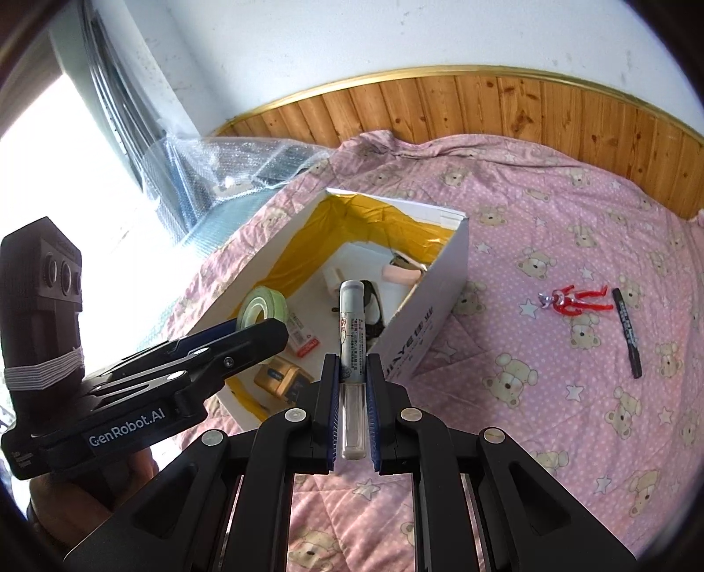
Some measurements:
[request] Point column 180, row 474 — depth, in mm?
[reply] It's roughly 49mm from the lens.
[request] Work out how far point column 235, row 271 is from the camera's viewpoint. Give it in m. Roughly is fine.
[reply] Maybe 0.55m.
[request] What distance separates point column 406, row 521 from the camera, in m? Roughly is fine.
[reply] Somewhere near 0.20m.
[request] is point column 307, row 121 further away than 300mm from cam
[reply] Yes
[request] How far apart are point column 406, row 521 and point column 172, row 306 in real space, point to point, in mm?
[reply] My estimate is 657mm.
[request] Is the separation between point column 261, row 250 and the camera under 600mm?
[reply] Yes
